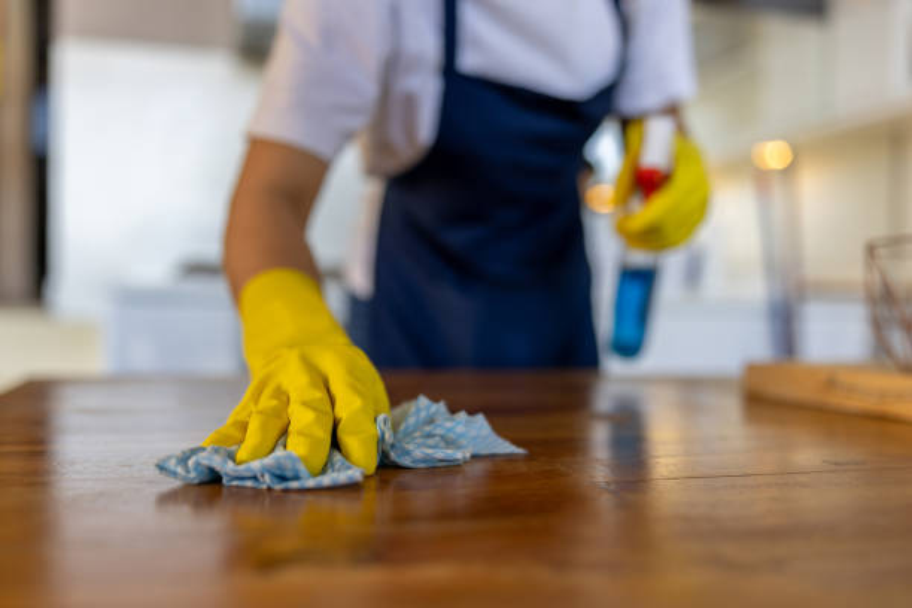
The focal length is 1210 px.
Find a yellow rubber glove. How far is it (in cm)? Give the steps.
Pixel: (301, 379)
Edges: (267, 270), (325, 462)
Span in the image = √((325 − 267)² + (462 − 270)²) = 201 px
Actual span ≈ 17.5 cm
Depth = focal length × actual span ÷ span in the image = 1210 × 17.5 ÷ 201 = 105.3 cm
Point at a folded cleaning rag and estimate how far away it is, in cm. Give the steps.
Pixel: (394, 446)
Edges: (158, 470), (522, 449)
Span in the image = √((522 − 158)² + (470 − 449)²) = 365 px
Actual span ≈ 30.3 cm
Depth = focal length × actual span ÷ span in the image = 1210 × 30.3 ÷ 365 = 100.4 cm
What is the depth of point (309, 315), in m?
1.20
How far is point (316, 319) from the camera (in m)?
1.19
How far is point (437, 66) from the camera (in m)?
1.53
